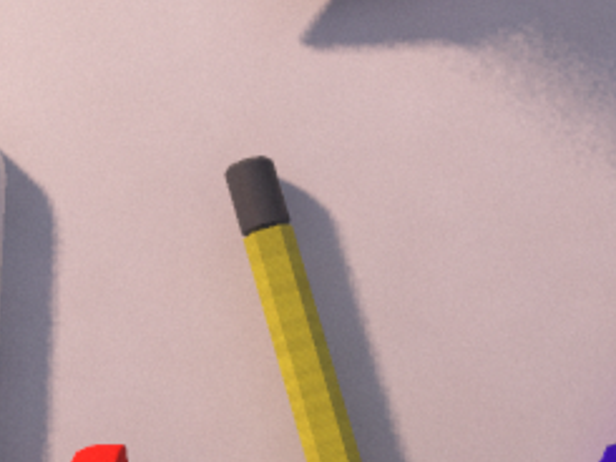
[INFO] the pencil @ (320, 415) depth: 23 centimeters
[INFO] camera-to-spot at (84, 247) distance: 25 centimeters
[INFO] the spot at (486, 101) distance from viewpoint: 25 centimeters
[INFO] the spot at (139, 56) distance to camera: 25 centimeters
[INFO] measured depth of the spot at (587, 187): 25 centimeters
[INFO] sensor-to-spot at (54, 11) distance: 25 centimeters
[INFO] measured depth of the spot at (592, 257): 24 centimeters
